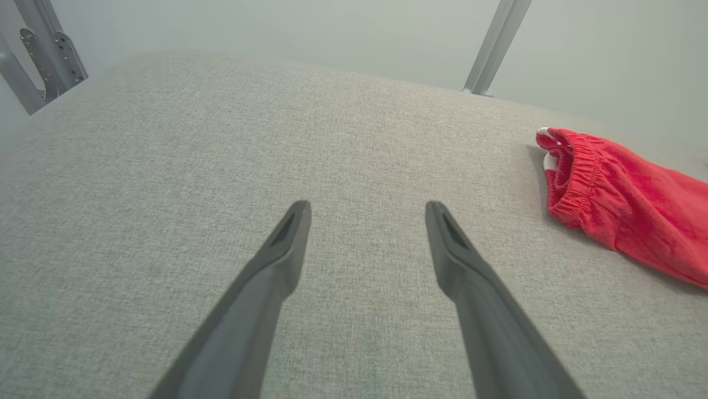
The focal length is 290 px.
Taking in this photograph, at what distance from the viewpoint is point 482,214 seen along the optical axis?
0.219 meters

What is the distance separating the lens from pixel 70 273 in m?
0.151

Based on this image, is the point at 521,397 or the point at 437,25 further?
the point at 437,25

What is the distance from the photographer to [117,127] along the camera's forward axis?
9.00 inches

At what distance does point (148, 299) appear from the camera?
148mm

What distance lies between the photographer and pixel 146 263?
0.524 ft

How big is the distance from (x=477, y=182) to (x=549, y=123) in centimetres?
19.2

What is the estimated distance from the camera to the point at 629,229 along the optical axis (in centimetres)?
20.8

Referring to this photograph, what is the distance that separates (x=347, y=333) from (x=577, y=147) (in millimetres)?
228

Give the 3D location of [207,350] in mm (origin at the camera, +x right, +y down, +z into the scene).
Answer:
(-30, 31, 60)

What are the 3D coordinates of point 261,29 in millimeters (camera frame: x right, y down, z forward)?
(-195, -358, 597)

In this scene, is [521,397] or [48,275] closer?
[521,397]

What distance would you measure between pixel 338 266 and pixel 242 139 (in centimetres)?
13.6

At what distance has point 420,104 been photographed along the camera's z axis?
32.8 cm

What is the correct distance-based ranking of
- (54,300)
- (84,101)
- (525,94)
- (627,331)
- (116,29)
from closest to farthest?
(54,300), (627,331), (84,101), (116,29), (525,94)

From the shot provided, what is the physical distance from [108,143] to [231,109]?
0.322 feet

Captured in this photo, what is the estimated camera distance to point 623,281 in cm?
19.8

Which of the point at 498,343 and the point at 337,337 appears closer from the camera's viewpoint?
the point at 498,343

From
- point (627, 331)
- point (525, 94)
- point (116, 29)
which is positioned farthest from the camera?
point (525, 94)

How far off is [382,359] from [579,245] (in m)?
0.177

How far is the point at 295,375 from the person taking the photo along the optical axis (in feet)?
0.455

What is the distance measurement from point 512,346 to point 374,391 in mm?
102

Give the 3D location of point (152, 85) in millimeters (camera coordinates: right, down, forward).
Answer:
(-197, -111, 277)
